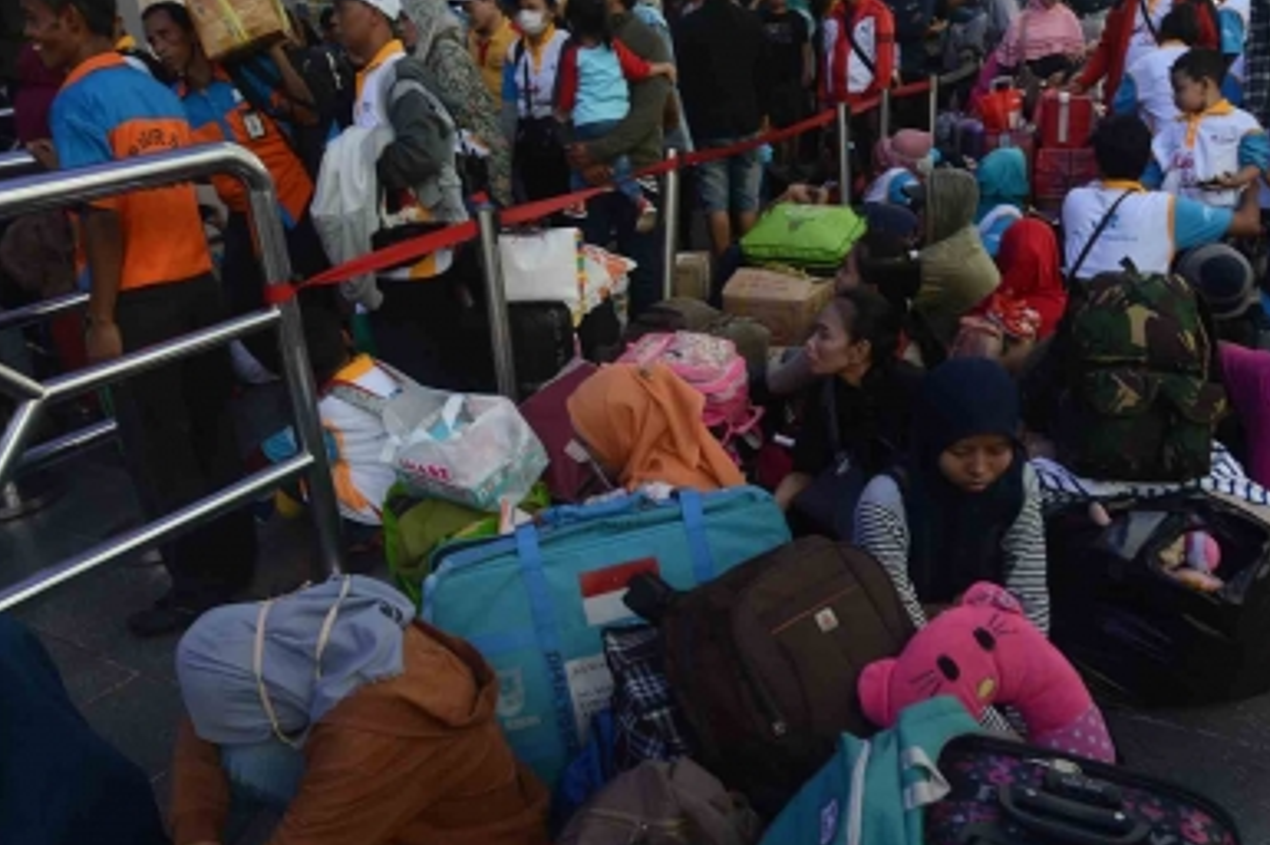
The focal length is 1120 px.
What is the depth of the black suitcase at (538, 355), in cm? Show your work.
Opposite edges: (527, 302), (527, 396)
Physical span ≈ 34.9 cm
Span in pixels = 396 − 302 = 94 px
Depth = focal length × physical span ÷ span in pixels = 1120 × 34.9 ÷ 94 = 415.8 cm
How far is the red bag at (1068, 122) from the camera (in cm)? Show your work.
Opposite edges: (1034, 120), (1095, 120)
Physical span ≈ 30.8 cm
Span in pixels = 1095 − 1034 = 61 px
Depth = focal length × physical span ÷ span in pixels = 1120 × 30.8 ÷ 61 = 565.5 cm
